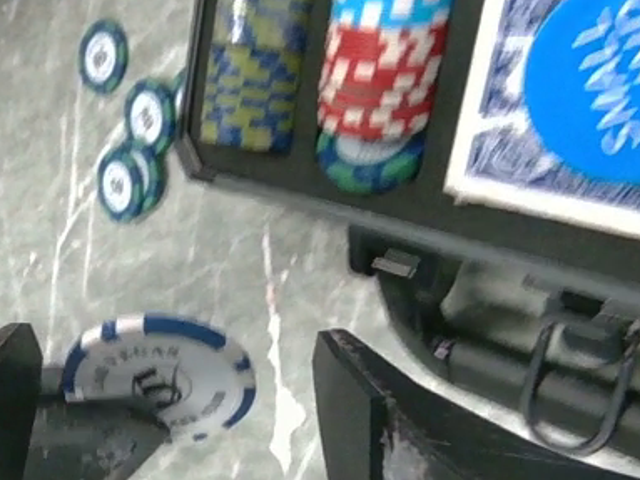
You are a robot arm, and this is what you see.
Q1. Check the photo: how much farther is pixel column 104, row 99 than pixel column 236, row 176 (cm)? Round it.
A1. 12cm

Q2. Check the photo: how much farther is pixel column 361, row 325 than pixel column 550, row 428 (cm)? Round it.
A2. 6cm

Q3. Check the photo: how much farther is pixel column 254, row 221 than pixel column 477, row 403 (cm)? Round it.
A3. 6cm

